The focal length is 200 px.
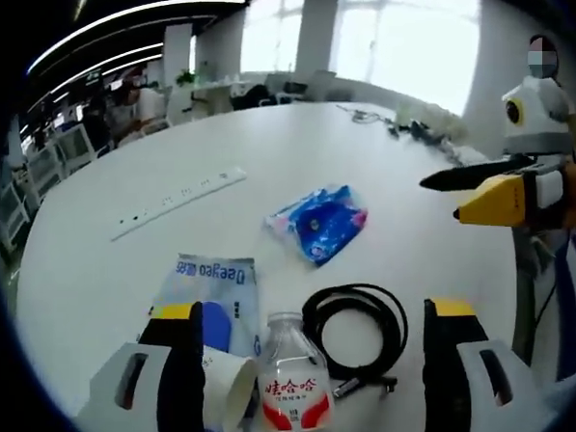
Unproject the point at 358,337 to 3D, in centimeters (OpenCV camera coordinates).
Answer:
(7.0, 12.5, 17.6)

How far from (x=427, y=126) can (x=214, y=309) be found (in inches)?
58.00

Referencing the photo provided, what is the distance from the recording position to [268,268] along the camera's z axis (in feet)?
0.797

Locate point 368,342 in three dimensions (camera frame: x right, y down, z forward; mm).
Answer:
(79, 131, 169)

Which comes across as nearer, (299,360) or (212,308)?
(299,360)

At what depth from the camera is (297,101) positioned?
2028mm

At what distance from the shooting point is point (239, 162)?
450mm

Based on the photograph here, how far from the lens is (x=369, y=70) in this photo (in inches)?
71.32

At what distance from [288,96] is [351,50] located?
103.2 cm

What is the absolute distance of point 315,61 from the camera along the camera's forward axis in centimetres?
221.1

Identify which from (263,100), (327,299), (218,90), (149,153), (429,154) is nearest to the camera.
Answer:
(327,299)

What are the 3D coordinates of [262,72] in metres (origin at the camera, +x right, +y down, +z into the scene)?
(-0.524, -2.616, 3.080)

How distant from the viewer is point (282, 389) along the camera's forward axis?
101 mm

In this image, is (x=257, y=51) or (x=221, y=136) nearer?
(x=221, y=136)

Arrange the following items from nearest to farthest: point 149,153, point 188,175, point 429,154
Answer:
point 188,175 → point 149,153 → point 429,154

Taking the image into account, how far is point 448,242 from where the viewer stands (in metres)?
0.278

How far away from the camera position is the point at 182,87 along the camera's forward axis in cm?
249.1

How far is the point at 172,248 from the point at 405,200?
1.405 ft

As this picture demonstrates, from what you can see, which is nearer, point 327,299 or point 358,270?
point 327,299

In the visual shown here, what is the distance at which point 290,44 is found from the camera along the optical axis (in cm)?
239.2

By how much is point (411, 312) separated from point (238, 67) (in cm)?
483.9

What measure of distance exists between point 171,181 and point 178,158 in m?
0.121

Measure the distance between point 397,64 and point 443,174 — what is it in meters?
2.310
